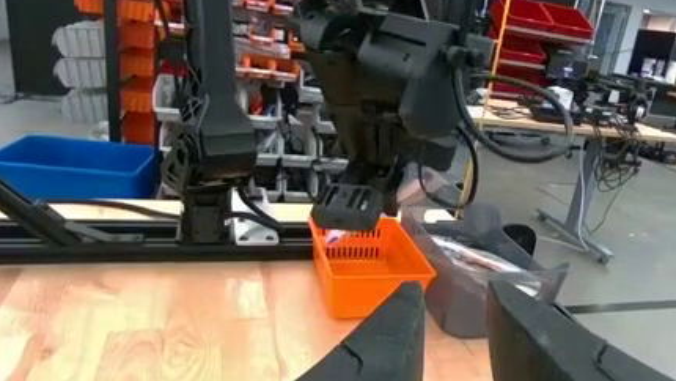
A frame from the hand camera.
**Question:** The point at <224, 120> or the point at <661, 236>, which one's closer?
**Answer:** Closer: the point at <224, 120>

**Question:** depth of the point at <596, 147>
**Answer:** Approximately 2.76 metres.

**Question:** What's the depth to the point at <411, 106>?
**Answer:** I'd say 0.33 metres.

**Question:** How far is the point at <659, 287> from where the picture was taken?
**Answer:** 2.51 metres from the camera.

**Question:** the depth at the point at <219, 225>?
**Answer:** 0.61 metres.

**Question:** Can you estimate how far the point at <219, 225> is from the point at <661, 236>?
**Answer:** My estimate is 3.54 metres.

